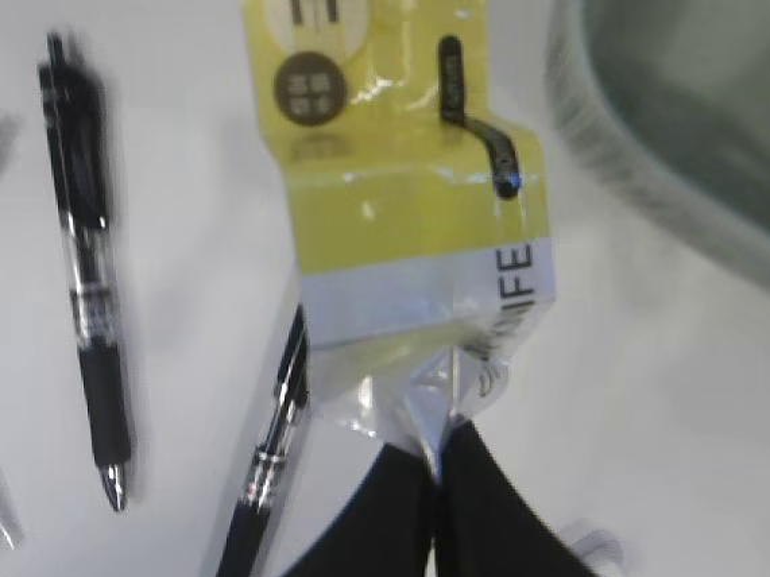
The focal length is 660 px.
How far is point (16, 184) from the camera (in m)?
0.22
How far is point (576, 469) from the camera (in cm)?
22.9
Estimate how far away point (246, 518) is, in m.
0.22
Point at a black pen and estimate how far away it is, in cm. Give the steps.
Position in the image: (252, 508)
Edge pixels: (250, 468), (281, 478)
Apparent size = sqrt((281 - 250)^2 + (478 - 468)^2) = 33 px
True size ≈ 1.1 cm
Depth = focal length * true size / apparent size = 660 * 1.1 / 33 = 22.0 cm
